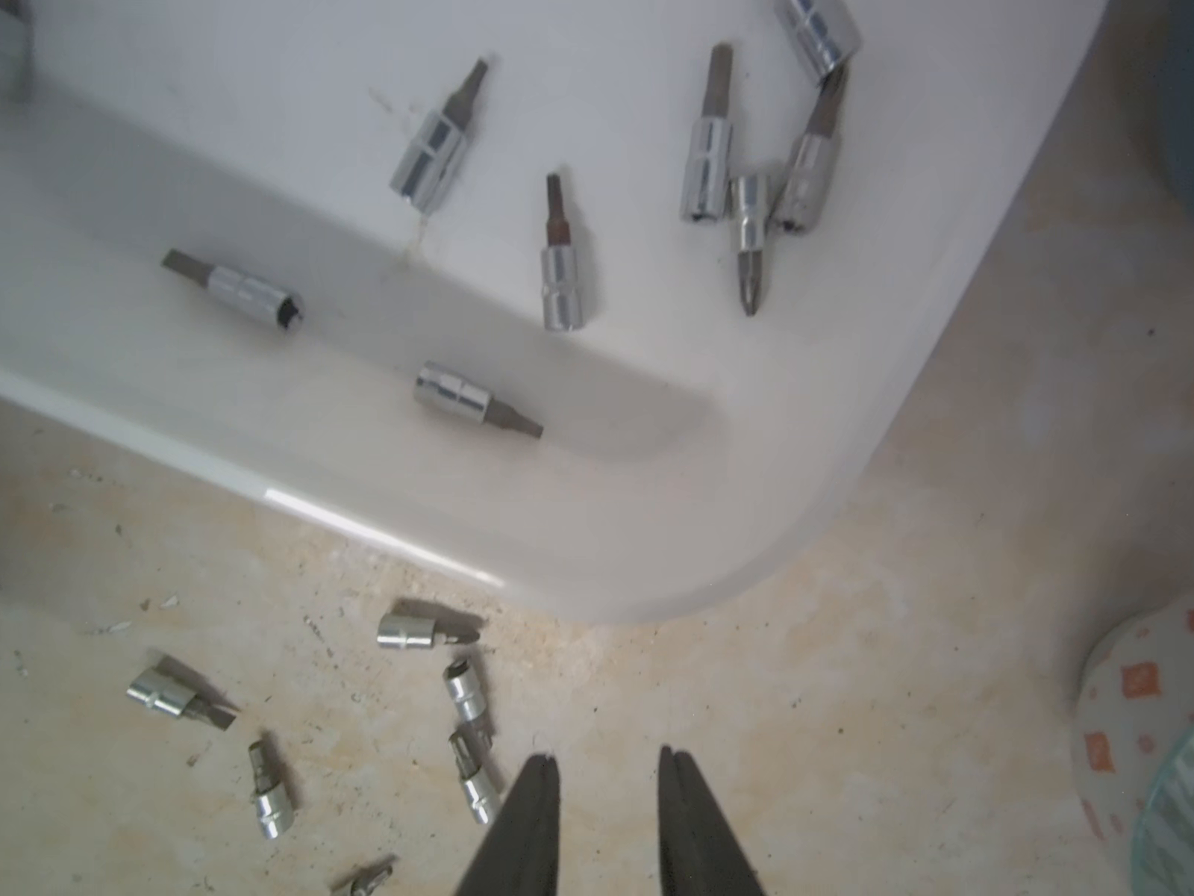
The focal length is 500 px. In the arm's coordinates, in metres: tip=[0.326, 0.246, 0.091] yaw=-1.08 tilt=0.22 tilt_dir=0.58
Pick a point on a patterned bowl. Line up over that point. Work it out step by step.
Patterned bowl: at (1173, 733)
Spot straight below the gripper: (617, 569)
Gap right in the image ≈ 0.140 m
Gap up in the image ≈ -0.017 m
Image right, in the arm's axes = (cos(yaw), sin(yaw)) = (cos(-1.08), sin(-1.08)) = (0.471, -0.882)
Image up, in the arm's axes = (-sin(yaw), cos(yaw)) = (0.882, 0.471)
Move = gap right × image right + gap up × image up = 0.140 × (0.471, -0.882) + (-0.017) × (0.882, 0.471) = (0.051, -0.131) m
Goal = tip + move = (0.326, 0.246) + (0.051, -0.131) = (0.377, 0.115) m
Length of the move = √(0.051² + (-0.131)²) = 0.141 m
Already lined up (within 0.02 m)? 0.141 ≥ 0.02, so no
